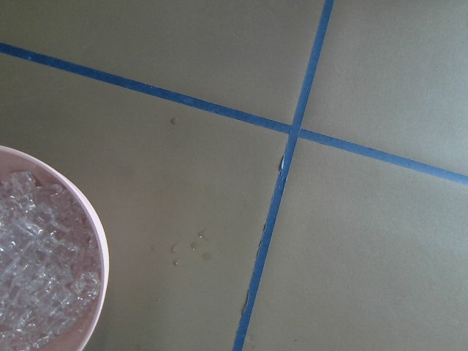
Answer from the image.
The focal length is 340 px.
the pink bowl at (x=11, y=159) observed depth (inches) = 11.2
